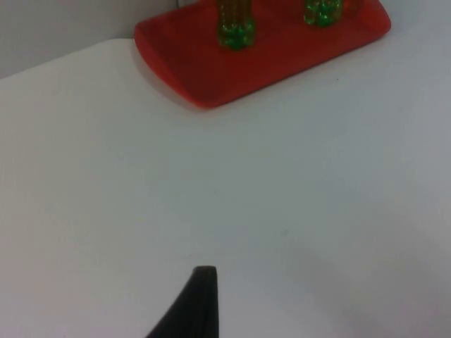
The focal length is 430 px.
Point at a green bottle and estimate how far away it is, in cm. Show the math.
Pixel: (235, 22)
Endpoints: (217, 25), (254, 24)
Span in pixels = sqrt((254 - 217)^2 + (25 - 24)^2) = 37 px
Real span: about 5.7 cm
Depth = focal length * real span / span in pixels = 430 * 5.7 / 37 = 66.2 cm
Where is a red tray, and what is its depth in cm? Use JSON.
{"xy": [176, 41], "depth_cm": 71.2}
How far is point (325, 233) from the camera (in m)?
0.466
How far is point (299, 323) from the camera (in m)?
0.404
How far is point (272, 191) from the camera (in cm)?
50.8
